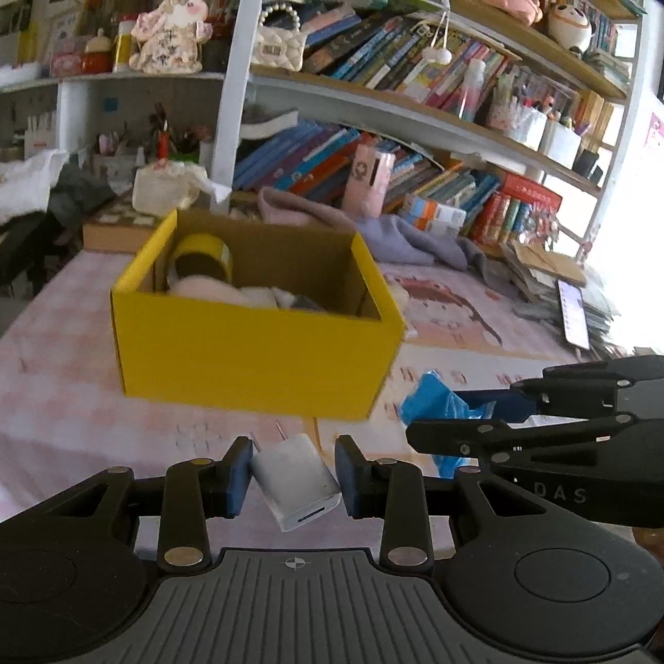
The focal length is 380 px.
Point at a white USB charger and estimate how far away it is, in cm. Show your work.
Location: (298, 479)
Opposite edges: (263, 495), (325, 464)
Span in pixels = sqrt((325 - 263)**2 + (495 - 464)**2) = 69 px
True span ~ 2.4 cm
Depth = focal length * true span / span in pixels = 380 * 2.4 / 69 = 13.2 cm
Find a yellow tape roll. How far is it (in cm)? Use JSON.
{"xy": [205, 256], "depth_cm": 41.5}
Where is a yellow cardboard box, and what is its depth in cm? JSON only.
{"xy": [244, 357], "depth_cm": 30.7}
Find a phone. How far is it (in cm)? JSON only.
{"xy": [573, 313], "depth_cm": 62.4}
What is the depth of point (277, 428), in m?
0.343
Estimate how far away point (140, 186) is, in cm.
53.8
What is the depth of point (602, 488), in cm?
8.5
